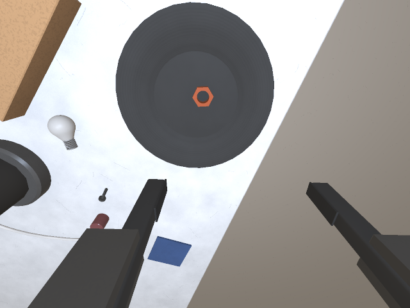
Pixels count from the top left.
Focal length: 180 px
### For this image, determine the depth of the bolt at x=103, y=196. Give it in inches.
The depth is 10.0 in.

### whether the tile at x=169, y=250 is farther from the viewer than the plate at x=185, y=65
Yes.

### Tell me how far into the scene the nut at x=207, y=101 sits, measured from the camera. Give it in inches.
7.7 in, roughly.

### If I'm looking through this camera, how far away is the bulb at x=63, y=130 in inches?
Somewhere near 7.7 in.

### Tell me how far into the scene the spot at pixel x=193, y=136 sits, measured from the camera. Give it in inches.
Looks like 8.7 in.

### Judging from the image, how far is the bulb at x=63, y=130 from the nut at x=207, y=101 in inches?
They're about 6.2 in apart.

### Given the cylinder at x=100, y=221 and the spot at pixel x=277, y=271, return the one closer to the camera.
Going with the cylinder at x=100, y=221.

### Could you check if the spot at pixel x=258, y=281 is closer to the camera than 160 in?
Yes.

